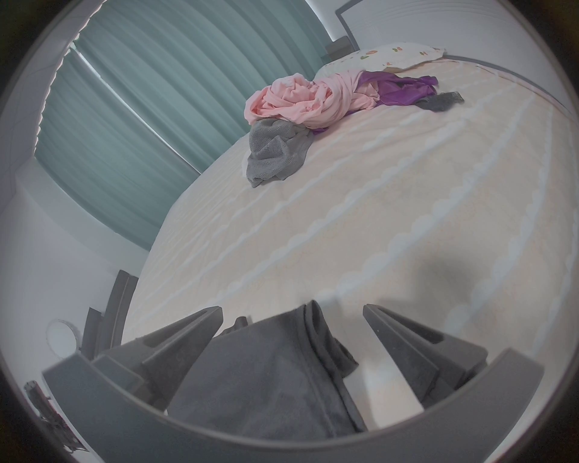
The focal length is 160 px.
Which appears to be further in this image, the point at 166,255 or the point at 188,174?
the point at 188,174

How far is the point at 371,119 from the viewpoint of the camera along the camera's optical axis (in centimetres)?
24.7

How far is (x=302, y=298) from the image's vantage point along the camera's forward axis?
0.145 meters

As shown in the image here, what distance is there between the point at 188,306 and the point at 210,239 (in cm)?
15.0

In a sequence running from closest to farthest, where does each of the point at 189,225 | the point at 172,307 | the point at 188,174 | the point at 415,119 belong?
the point at 415,119, the point at 172,307, the point at 189,225, the point at 188,174

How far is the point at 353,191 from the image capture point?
179 millimetres

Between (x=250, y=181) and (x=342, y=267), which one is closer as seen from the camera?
(x=342, y=267)

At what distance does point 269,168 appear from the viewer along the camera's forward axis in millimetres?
279

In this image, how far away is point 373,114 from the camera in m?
0.255

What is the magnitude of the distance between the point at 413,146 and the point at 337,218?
0.150 m

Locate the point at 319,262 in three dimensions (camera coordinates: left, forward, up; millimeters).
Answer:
(-31, 156, -31)

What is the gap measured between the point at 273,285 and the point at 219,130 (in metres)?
1.504

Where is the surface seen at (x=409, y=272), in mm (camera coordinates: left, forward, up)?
(-96, 105, -33)

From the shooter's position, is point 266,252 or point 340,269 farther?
point 266,252

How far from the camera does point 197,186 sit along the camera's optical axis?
0.862 meters

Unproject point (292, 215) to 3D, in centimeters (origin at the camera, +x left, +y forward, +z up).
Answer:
(-0.5, 21.6, 2.3)

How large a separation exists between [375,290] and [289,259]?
9.9cm

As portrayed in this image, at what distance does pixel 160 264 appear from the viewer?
493mm

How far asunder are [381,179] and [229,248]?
25.4 centimetres

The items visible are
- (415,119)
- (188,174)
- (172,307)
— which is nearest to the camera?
(415,119)

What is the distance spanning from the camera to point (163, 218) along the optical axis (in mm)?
1630

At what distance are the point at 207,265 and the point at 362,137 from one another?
366 mm

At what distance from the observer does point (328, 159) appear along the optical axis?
0.245 metres
